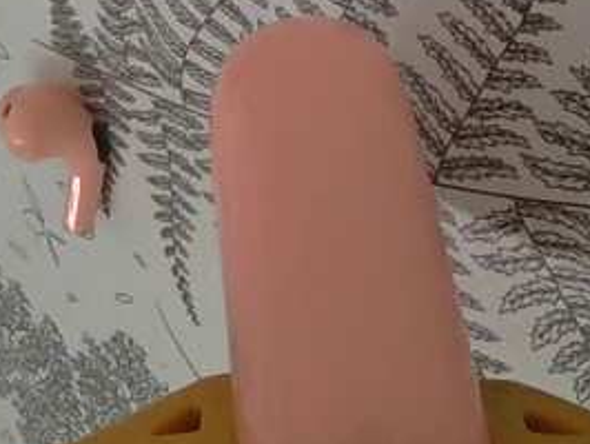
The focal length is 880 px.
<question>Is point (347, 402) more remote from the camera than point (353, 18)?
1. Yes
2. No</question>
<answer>2. No</answer>
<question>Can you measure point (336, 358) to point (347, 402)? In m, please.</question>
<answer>0.004 meters.</answer>
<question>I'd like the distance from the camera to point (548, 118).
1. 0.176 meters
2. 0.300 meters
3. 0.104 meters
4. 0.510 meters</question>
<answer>3. 0.104 meters</answer>
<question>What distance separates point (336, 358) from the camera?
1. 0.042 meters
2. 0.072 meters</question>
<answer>2. 0.072 meters</answer>
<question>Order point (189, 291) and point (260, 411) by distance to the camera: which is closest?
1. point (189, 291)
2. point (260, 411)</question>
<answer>2. point (260, 411)</answer>
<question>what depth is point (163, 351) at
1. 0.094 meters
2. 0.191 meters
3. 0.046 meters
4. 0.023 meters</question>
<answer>2. 0.191 meters</answer>
